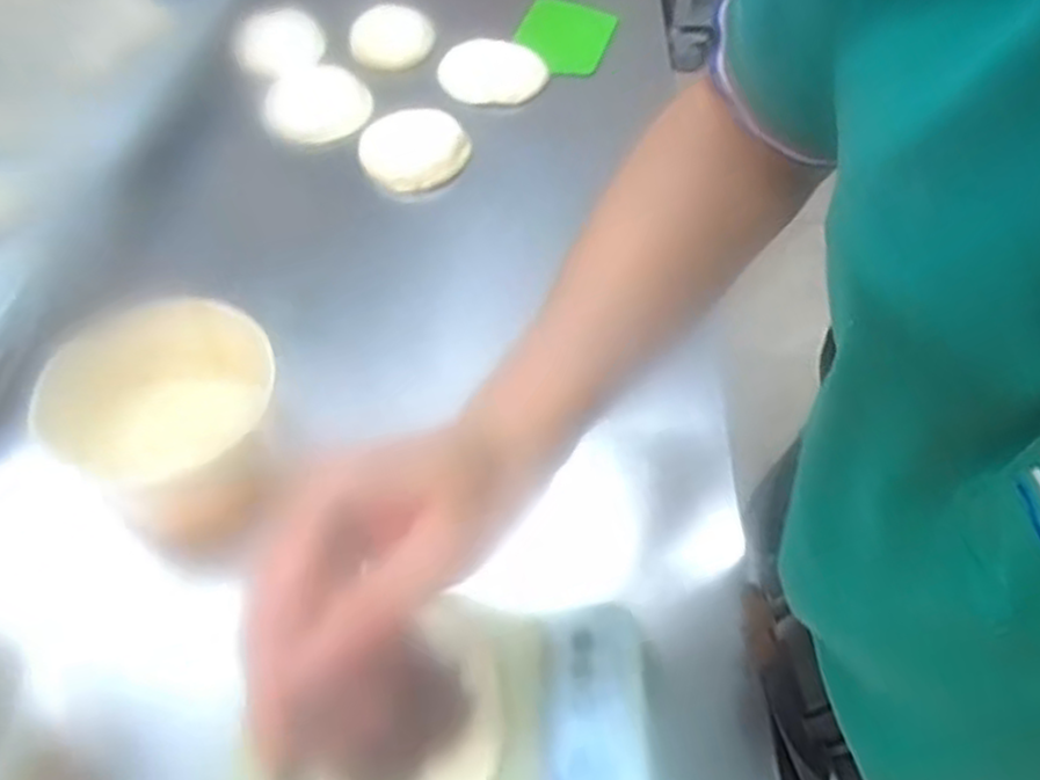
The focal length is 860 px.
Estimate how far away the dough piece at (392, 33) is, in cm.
82.5
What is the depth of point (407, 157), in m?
0.707
